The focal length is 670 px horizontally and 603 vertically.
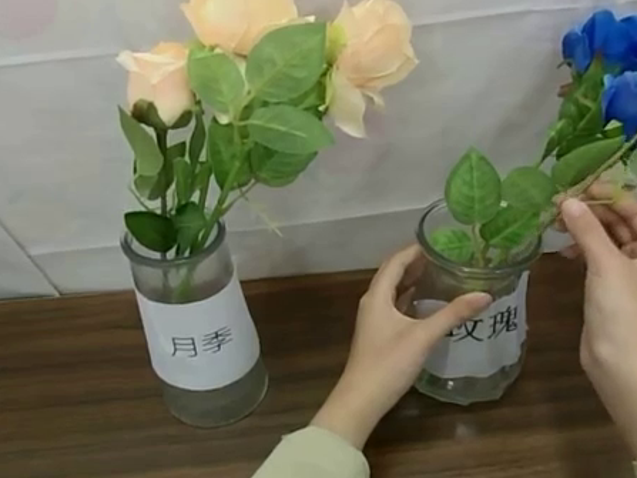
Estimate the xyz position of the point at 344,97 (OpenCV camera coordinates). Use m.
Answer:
(0.016, -0.095, 0.409)

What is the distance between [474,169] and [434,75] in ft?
0.387

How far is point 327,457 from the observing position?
1.309 feet

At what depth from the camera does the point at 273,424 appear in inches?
22.38

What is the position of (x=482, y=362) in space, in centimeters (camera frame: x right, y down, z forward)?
(12.7, 10.5, 51.0)

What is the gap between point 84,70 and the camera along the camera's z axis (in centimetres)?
51.2

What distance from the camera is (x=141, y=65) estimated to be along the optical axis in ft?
1.341

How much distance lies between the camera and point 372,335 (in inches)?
18.62

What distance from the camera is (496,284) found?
0.463 meters

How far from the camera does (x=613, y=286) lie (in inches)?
14.89

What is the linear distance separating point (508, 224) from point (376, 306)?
11.8cm

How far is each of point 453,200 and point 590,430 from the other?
9.69 inches

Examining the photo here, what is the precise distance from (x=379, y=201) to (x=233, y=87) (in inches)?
10.52

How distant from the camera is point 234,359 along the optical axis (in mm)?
510

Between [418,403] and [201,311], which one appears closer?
[201,311]

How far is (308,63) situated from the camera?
1.293ft

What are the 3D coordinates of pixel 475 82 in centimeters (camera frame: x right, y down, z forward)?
(12.9, -14.2, 53.9)

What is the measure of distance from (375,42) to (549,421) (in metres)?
0.365

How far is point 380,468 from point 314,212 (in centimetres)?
26.0
